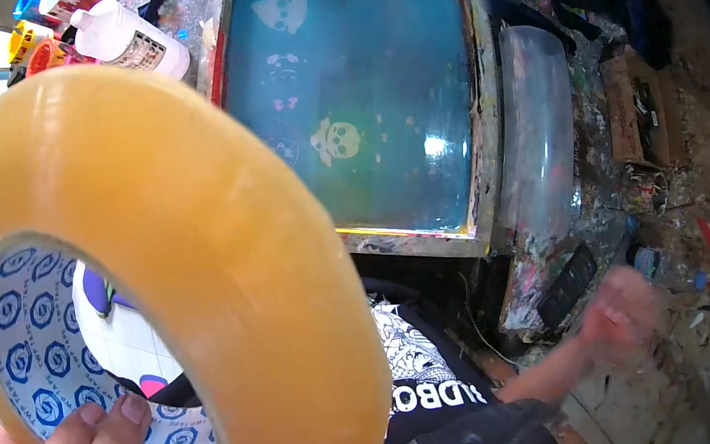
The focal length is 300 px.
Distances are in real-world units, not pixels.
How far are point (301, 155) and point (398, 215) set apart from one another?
173 mm

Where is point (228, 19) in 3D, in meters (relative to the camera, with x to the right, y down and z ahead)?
(-0.191, -0.341, 0.389)

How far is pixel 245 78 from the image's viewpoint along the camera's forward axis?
0.42 m

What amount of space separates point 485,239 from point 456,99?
0.22 m

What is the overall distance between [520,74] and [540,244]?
28.4 centimetres

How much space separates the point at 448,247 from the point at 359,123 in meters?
0.22

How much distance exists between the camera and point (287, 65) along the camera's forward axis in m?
0.42

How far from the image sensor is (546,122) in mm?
423

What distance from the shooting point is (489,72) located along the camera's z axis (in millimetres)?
398

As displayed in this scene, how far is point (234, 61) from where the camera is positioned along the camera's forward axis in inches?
16.41

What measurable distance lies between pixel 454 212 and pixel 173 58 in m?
0.51

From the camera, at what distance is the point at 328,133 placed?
17.33 inches

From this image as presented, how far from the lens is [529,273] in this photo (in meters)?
0.47

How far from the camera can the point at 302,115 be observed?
0.43 metres

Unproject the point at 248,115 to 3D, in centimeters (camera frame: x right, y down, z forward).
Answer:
(-16.2, -17.0, 43.4)

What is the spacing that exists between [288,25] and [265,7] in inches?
2.29

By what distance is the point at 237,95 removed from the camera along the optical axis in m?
0.42

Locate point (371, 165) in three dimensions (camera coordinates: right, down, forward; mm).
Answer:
(26, -84, 450)
